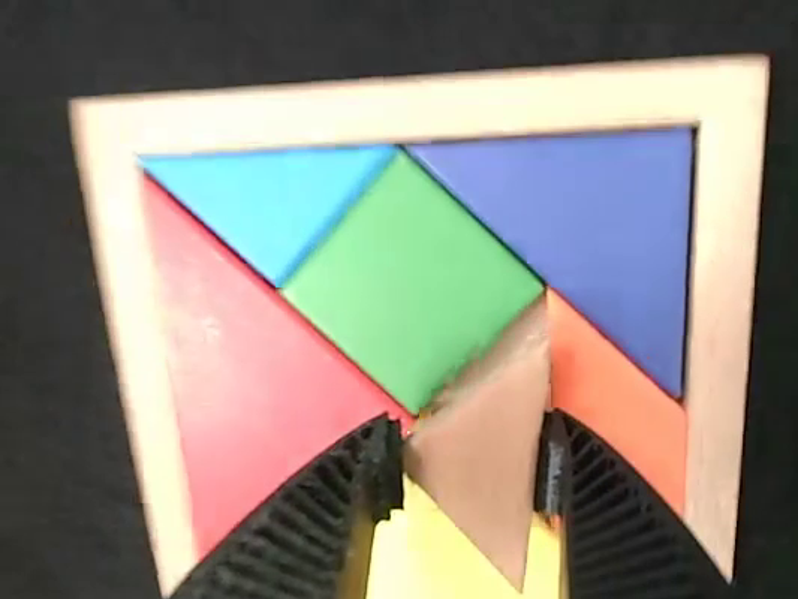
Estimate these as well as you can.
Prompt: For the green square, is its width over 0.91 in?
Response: Yep.

